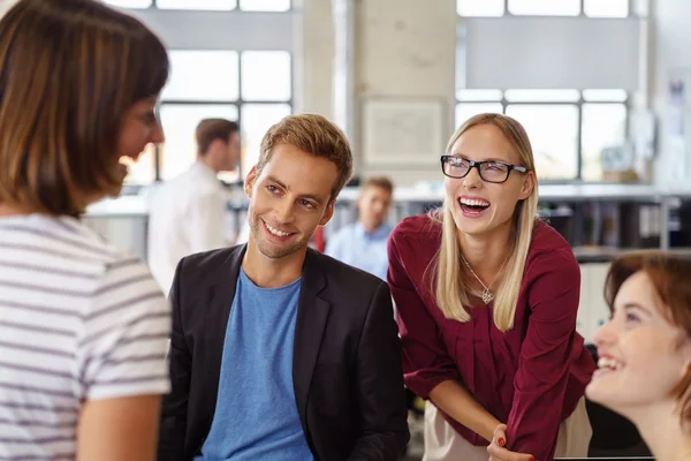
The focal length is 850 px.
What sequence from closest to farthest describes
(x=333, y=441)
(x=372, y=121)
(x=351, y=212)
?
(x=333, y=441) → (x=351, y=212) → (x=372, y=121)

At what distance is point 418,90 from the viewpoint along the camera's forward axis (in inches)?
378

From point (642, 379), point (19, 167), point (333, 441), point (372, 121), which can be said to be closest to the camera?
point (19, 167)

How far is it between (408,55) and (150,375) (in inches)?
354

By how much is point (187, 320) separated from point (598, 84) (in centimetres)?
950

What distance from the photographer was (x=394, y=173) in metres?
9.63

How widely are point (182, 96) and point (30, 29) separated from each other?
914 cm

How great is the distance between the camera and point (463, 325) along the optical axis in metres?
1.95

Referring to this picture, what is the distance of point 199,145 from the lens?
14.0ft

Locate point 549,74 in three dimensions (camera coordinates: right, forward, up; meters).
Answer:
(2.46, 10.23, 1.88)

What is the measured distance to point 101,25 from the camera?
2.99 ft

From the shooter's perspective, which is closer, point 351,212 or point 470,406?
point 470,406

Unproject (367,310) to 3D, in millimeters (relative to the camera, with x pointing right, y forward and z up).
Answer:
(46, 1748, -164)

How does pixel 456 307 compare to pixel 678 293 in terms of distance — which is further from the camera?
pixel 456 307

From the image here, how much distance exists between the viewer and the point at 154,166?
391 inches

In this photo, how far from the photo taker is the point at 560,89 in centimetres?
1030

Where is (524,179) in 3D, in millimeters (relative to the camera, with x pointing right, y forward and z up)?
(409, 1942, 117)

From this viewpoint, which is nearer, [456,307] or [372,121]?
[456,307]

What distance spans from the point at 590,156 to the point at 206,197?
25.3 feet

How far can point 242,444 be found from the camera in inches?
66.6

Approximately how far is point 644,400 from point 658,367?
0.05 meters

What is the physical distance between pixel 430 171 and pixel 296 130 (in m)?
7.99

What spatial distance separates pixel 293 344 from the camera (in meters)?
1.72
